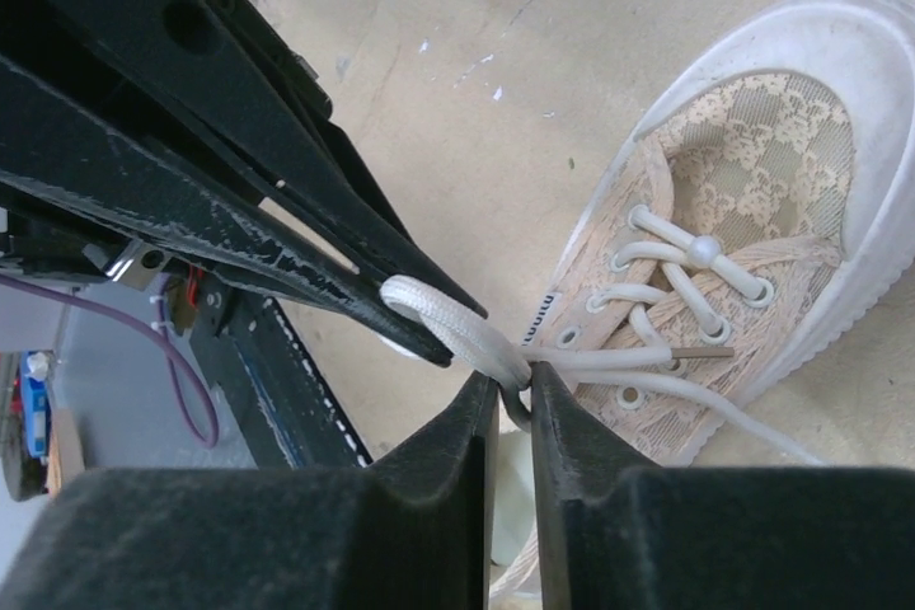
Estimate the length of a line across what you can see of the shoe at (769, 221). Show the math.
True span ≈ 9.3 cm
Endpoints: (625, 144), (889, 286)
Apparent span = √((889 − 625)² + (286 − 144)²) = 300 px
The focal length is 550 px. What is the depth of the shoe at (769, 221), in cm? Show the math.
Depth = focal length × true span / apparent span = 550 × 9.3 / 300 = 17.1 cm
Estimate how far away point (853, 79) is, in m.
0.14
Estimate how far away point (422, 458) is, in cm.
8.3
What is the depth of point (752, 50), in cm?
15.8
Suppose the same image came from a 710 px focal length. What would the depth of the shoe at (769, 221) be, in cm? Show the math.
Depth = focal length × true span / apparent span = 710 × 9.3 / 300 = 22.0 cm
